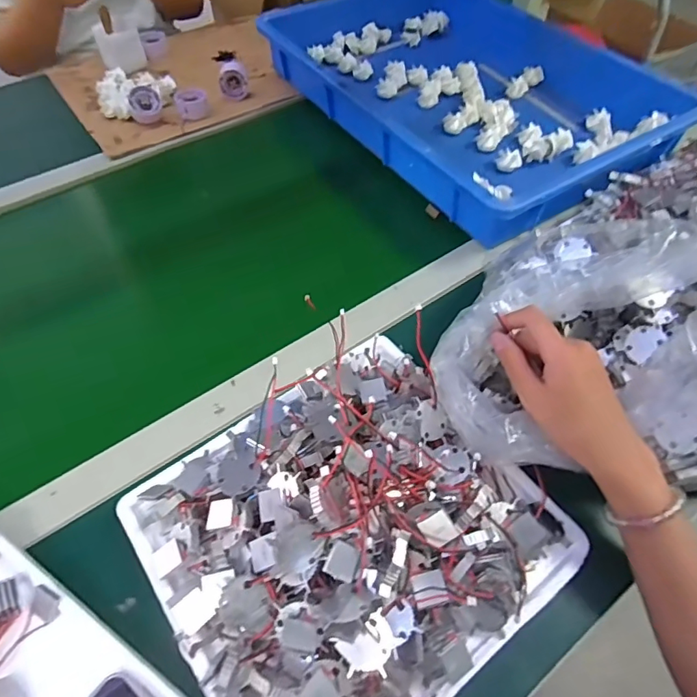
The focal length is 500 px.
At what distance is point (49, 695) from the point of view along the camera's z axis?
331 millimetres

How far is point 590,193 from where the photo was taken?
57.1 cm

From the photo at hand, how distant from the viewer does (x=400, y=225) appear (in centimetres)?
63.5

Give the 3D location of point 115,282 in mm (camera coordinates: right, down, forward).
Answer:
(-702, -202, 1508)

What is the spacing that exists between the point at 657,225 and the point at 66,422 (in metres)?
1.578

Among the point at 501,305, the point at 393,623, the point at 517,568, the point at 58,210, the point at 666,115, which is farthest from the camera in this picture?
the point at 58,210

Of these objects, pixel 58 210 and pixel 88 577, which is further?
pixel 58 210

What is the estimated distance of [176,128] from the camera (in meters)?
0.691

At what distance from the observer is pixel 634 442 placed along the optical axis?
356mm

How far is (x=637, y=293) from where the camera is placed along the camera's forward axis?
406 mm

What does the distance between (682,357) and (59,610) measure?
0.478 m

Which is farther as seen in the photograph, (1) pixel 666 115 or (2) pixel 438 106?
(2) pixel 438 106

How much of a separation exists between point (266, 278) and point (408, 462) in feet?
1.330

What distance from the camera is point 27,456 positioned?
4.723ft

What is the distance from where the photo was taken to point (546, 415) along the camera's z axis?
0.357 metres

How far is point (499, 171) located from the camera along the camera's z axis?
2.155 feet

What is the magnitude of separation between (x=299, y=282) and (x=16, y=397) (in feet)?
3.752

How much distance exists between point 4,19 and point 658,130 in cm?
106.5

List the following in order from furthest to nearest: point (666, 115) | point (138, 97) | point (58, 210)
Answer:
1. point (58, 210)
2. point (138, 97)
3. point (666, 115)

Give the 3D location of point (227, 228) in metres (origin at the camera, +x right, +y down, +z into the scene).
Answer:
(-0.163, -0.163, 0.672)

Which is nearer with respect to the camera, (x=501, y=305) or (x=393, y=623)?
(x=393, y=623)

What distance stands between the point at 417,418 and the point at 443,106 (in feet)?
1.799

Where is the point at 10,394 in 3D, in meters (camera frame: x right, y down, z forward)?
(-0.934, 0.126, 1.390)
